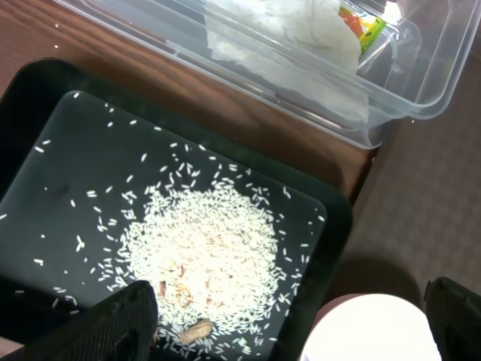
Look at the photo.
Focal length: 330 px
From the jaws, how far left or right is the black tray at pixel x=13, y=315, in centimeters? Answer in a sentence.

The lateral move that lines the hand up with the black tray at pixel x=13, y=315 is 20.7 cm left.

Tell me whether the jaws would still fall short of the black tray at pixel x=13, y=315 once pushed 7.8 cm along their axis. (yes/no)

yes

